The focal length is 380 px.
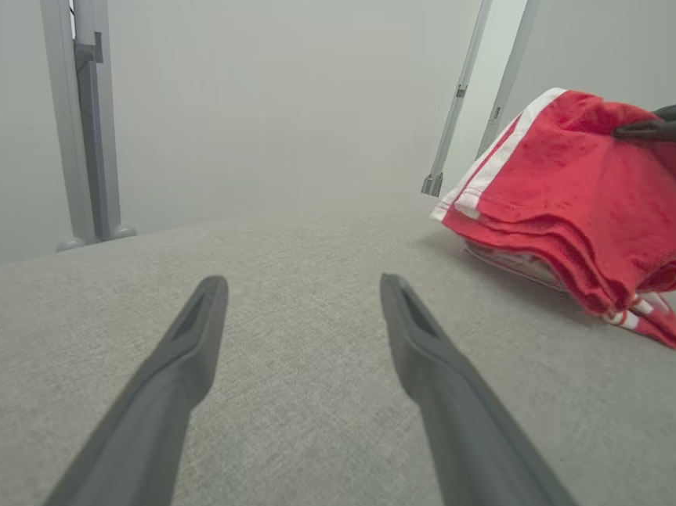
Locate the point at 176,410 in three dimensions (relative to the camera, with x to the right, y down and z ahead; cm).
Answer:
(-2.8, 2.7, 6.4)

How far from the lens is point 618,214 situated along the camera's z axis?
0.289 metres

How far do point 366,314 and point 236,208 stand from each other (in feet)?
1.780

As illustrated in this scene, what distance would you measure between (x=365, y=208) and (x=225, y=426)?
0.323 m

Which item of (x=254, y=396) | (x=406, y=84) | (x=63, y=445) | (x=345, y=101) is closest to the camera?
(x=63, y=445)

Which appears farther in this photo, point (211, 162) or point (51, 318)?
point (211, 162)

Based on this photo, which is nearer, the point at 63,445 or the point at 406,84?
the point at 63,445

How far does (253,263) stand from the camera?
26.7cm

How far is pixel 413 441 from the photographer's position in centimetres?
15.5

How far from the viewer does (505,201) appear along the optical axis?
32.0cm

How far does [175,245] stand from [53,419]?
0.161 m

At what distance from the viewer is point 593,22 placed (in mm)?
861

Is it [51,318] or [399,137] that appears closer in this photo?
[51,318]

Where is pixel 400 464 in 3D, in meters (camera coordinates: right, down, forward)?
(0.023, 0.080, 0.145)

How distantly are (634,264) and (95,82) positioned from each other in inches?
23.28

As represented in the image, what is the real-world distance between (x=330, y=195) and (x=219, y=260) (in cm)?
66.1

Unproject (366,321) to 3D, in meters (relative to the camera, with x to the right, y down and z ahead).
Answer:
(0.015, 0.040, 0.223)

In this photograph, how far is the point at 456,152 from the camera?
1194 mm

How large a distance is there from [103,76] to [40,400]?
47.3 cm

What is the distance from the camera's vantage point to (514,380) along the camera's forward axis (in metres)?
0.204

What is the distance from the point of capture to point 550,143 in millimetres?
321

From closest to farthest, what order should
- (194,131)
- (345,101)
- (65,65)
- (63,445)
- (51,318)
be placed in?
(63,445) < (51,318) < (65,65) < (194,131) < (345,101)

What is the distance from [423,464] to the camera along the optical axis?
14.7 centimetres
